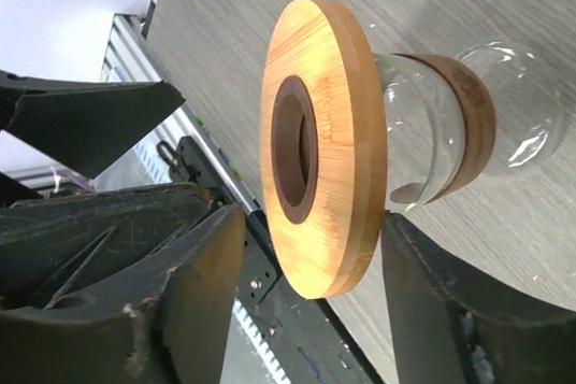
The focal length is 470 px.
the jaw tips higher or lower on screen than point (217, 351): higher
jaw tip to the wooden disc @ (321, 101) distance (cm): 3.8
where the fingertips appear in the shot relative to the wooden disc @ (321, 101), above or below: below
